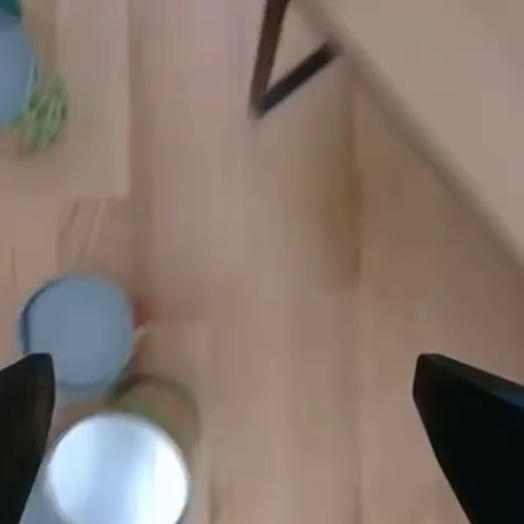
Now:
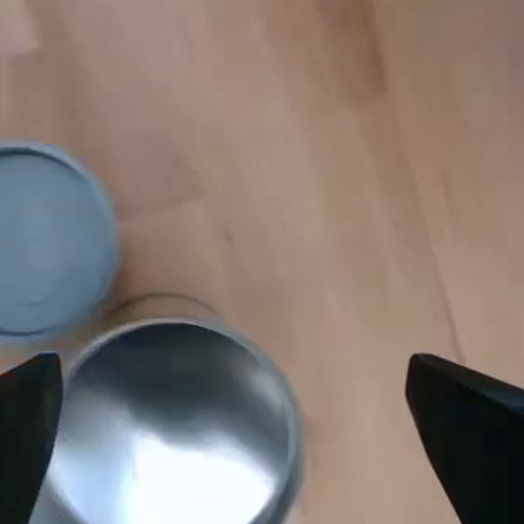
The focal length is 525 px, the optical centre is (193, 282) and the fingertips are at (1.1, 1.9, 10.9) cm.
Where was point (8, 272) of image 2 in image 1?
[65, 347]
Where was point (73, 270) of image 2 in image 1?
[102, 354]
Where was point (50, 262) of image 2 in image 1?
[90, 349]
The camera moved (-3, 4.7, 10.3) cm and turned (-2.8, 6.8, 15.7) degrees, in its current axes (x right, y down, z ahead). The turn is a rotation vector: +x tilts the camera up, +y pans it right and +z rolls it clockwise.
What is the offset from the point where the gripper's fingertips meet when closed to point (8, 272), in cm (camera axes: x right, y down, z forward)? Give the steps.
Same point in image 1: (65, 347)
Lens distortion: small
With the camera's turn undone = (65, 347) rotated by (2.8, -6.8, -15.7) degrees = (18, 365)
Shift in y = 365 - 272 = 93 px
Pixels from centre = 365 - 282 = 83 px
Depth = (focal length * move down - pixels from centre * move ahead) / shift = (525 * 4.7 - 83 * 10.3) / 93 = (2467.5 - 854.9) / 93 = 1612.6 / 93 = 17.3 cm
Right of the camera = (x - centre x) * depth / focal length = (8 - 193) * 17.3 / 525 = -6.1 cm
Down from the camera = (y - centre y) * depth / focal length = (272 - 282) * 17.3 / 525 = -0.3 cm
Offset = (right, down, depth) - fingertips = (-6.1, -0.3, 17.3) - (1.1, 1.9, 10.9) = (-7.2, -2.2, 6.4) cm
Between the fingers? no
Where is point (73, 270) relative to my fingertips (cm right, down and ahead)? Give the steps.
Same point in image 1: (102, 354)
Lens distortion: small
With the camera's turn undone = (102, 354) rotated by (2.8, -6.8, -15.7) degrees = (58, 361)
Shift in y = 361 - 270 = 91 px
Pixels from centre = 361 - 282 = 79 px
Depth = (focal length * move down - pixels from centre * move ahead) / shift = (525 * 4.7 - 79 * 10.3) / 91 = (2467.5 - 813.7) / 91 = 1653.8 / 91 = 18.2 cm
Right of the camera = (x - centre x) * depth / focal length = (73 - 193) * 18.2 / 525 = -4.2 cm
Down from the camera = (y - centre y) * depth / focal length = (270 - 282) * 18.2 / 525 = -0.4 cm
Offset = (right, down, depth) - fingertips = (-4.2, -0.4, 18.2) - (1.1, 1.9, 10.9) = (-5.3, -2.3, 7.3) cm
Between the fingers? no
